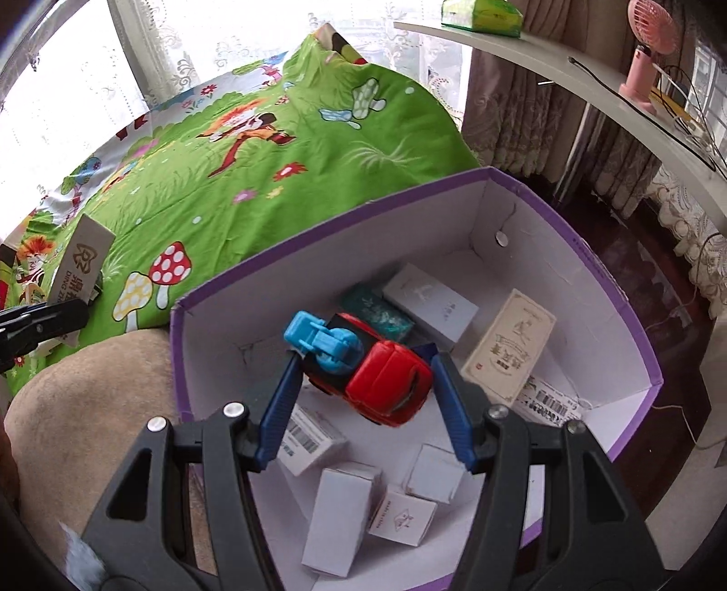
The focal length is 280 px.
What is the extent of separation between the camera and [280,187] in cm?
24.2

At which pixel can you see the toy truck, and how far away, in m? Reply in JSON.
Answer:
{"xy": [367, 366], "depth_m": 0.096}

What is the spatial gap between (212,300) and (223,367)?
6.4 cm

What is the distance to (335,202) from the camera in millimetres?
222

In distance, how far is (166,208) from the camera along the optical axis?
0.874 feet

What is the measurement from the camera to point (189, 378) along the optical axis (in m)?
0.161

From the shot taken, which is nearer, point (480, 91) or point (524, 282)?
point (524, 282)

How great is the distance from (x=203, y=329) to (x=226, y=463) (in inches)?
7.24

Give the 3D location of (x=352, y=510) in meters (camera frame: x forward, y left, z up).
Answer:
(0.139, 0.010, -0.150)

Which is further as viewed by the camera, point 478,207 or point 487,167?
point 478,207

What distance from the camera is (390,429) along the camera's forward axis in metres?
0.222

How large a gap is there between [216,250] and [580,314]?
319mm

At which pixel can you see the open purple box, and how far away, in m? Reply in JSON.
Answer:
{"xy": [604, 281], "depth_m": 0.157}

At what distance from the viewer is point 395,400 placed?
0.302 feet

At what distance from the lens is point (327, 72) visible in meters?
0.321

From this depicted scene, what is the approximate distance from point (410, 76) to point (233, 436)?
33.55 inches

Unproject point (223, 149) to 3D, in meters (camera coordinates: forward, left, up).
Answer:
(0.317, 0.198, 0.183)

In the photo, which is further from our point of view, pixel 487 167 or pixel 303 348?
pixel 487 167

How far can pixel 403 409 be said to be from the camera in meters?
0.097
